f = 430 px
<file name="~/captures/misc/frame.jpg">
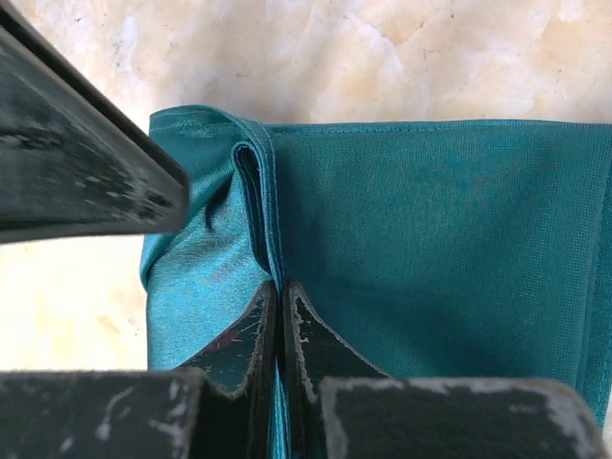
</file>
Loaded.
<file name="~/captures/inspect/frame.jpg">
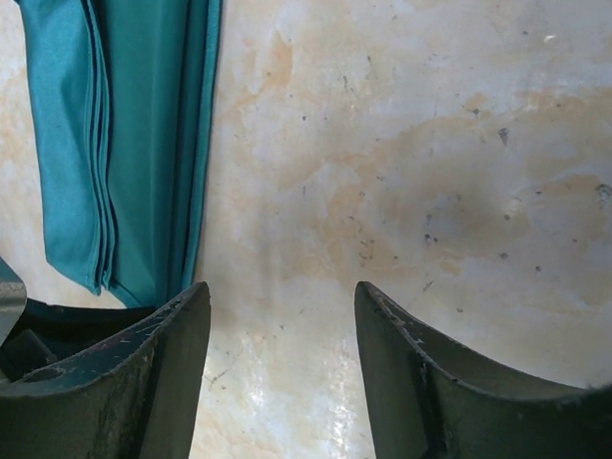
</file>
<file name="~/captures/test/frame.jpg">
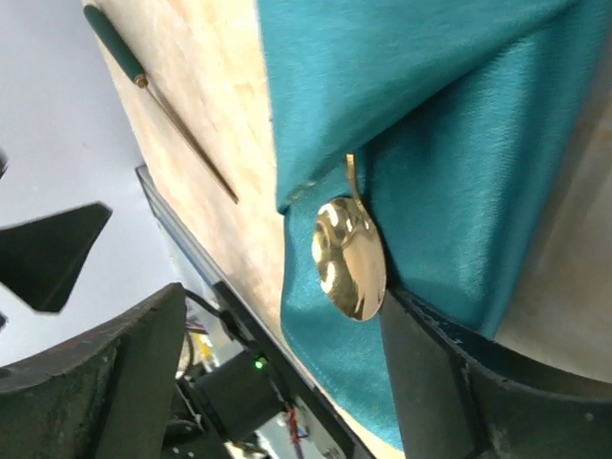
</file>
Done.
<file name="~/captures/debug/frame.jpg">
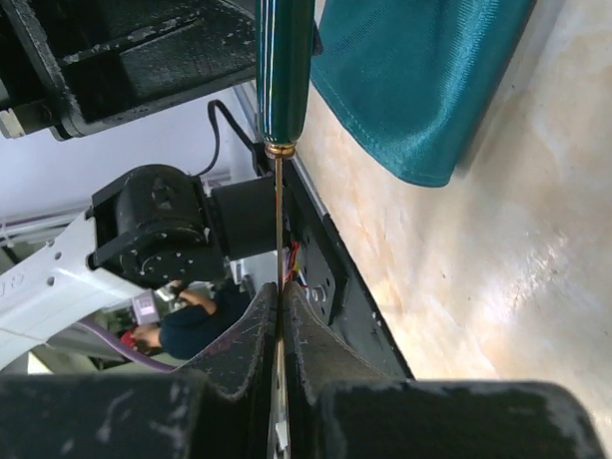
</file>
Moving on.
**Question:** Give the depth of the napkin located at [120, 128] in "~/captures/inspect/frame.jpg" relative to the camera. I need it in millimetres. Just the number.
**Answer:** 246

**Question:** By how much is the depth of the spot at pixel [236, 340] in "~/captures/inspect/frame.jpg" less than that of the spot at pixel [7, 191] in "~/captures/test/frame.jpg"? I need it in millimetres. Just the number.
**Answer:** 215

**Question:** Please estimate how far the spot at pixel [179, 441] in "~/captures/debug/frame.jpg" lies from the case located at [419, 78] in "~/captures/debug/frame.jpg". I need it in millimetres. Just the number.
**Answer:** 130

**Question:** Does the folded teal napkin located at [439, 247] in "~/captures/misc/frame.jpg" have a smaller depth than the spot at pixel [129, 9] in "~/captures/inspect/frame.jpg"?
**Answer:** yes

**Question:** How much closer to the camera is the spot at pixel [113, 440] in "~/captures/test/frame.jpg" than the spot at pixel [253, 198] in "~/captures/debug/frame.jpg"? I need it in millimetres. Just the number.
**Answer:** 256

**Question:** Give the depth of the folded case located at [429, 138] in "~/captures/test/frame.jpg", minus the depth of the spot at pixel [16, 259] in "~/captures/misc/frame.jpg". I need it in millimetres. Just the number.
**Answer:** -170

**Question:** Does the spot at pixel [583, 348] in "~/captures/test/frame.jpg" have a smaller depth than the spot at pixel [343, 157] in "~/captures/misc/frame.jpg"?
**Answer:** yes

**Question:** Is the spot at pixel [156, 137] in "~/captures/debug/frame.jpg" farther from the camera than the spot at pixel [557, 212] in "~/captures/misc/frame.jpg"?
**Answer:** yes

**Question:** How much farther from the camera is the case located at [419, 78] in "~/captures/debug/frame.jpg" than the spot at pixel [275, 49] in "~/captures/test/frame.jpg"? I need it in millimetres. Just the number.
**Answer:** 22

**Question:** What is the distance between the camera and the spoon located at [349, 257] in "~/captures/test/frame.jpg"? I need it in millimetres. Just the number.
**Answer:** 134

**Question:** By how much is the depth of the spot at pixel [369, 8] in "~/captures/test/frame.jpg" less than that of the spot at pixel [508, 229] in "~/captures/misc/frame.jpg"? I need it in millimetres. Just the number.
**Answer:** 39

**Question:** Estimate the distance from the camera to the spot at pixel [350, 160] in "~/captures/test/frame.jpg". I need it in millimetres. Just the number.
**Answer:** 122

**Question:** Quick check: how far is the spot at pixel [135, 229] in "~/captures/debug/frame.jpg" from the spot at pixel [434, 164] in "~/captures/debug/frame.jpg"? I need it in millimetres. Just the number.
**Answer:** 224

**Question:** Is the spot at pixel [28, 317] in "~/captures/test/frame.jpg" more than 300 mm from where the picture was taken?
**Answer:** yes

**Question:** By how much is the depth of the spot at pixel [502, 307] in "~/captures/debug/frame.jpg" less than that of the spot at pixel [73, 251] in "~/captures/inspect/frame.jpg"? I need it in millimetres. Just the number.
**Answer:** 167

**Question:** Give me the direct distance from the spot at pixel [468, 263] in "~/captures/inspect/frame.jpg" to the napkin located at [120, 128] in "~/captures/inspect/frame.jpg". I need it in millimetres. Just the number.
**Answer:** 203

